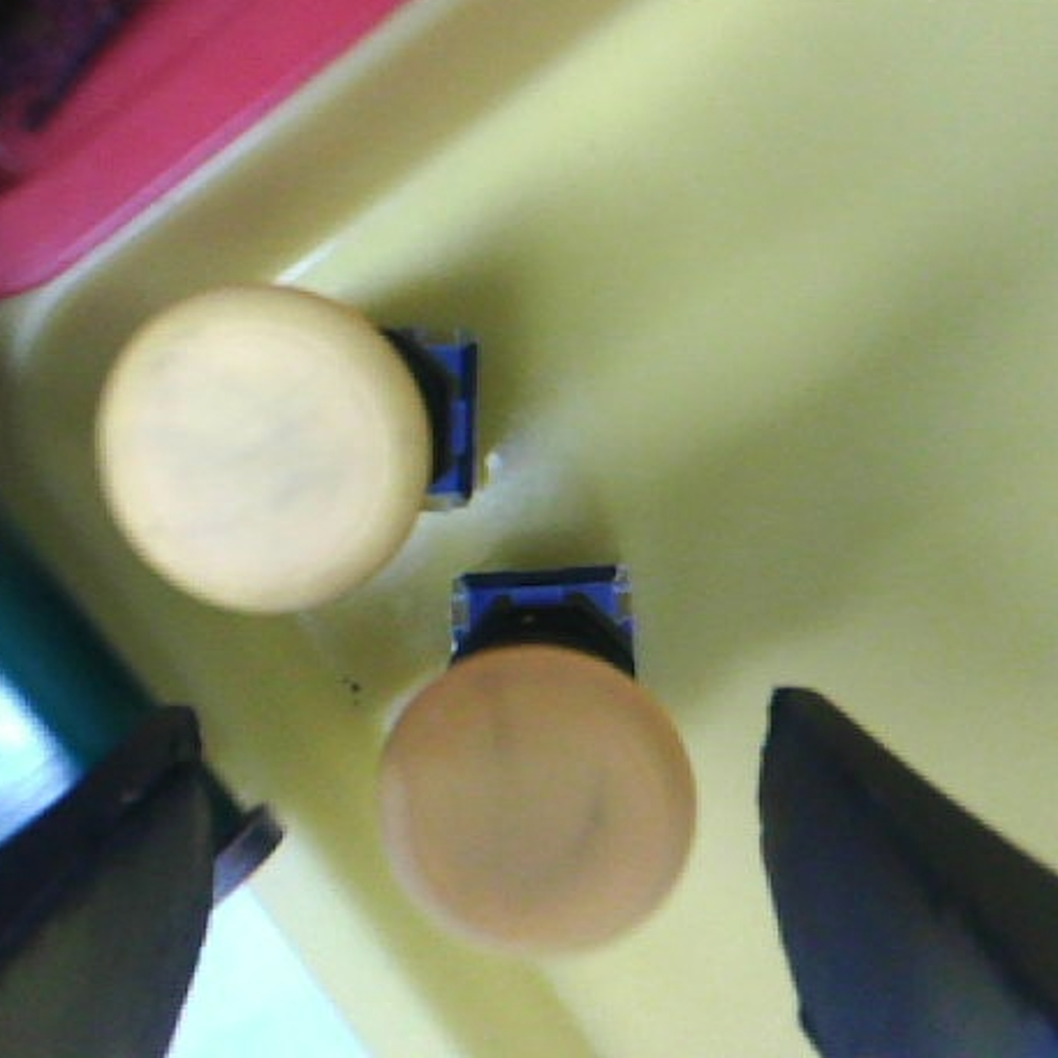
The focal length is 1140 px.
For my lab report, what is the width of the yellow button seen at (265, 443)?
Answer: 39 mm
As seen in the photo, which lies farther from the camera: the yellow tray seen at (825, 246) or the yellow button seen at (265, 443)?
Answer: The yellow tray
